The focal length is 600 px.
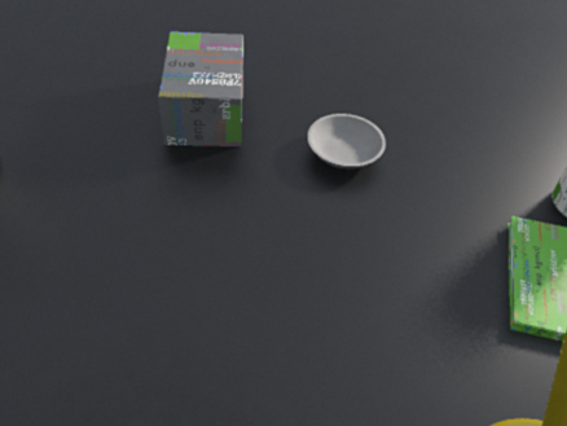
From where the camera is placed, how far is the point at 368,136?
644mm

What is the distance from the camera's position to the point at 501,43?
805mm

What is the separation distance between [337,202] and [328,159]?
0.045 metres

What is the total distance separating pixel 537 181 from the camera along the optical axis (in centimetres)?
62.6

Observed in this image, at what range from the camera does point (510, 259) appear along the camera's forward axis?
553mm

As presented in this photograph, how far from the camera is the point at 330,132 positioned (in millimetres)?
649

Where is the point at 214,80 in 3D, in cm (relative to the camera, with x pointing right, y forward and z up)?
(-7.0, 60.5, 13.4)

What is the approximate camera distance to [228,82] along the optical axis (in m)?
0.605

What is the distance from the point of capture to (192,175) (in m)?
0.604

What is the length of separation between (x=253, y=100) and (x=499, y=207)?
297 millimetres

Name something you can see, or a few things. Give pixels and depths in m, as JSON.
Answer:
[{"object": "box", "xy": [202, 89], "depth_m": 0.594}, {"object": "bowl", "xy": [346, 140], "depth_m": 0.646}]

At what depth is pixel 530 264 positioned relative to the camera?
0.537 m

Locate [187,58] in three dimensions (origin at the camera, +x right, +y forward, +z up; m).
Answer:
(-0.101, 0.627, 0.162)
